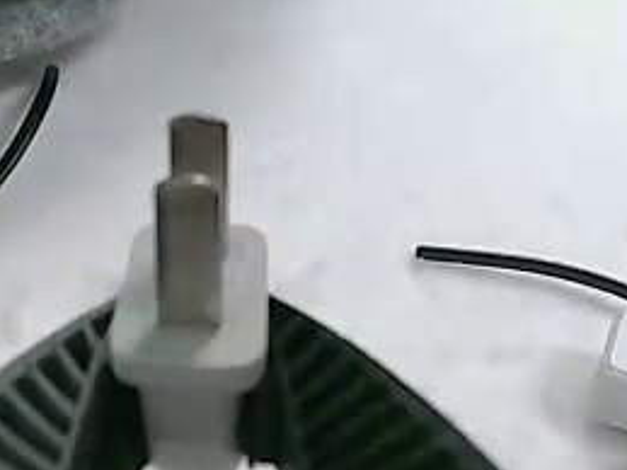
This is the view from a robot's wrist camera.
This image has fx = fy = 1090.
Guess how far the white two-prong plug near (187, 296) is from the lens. ~116 millimeters
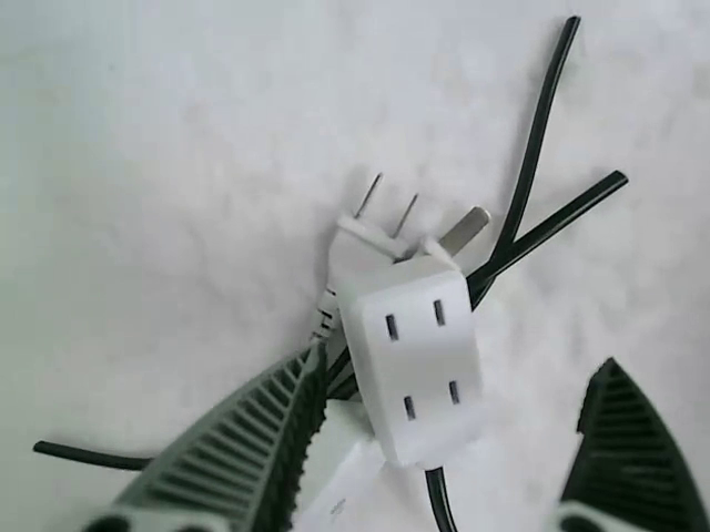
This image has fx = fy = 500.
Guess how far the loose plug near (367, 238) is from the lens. ~159 millimeters
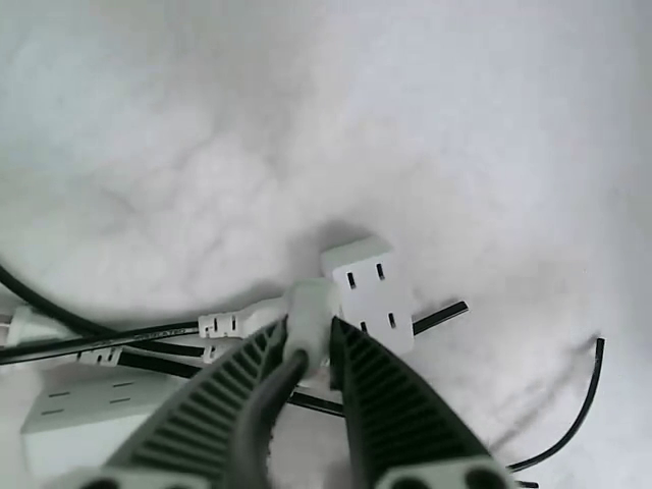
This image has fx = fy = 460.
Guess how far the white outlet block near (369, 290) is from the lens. ~194 millimeters
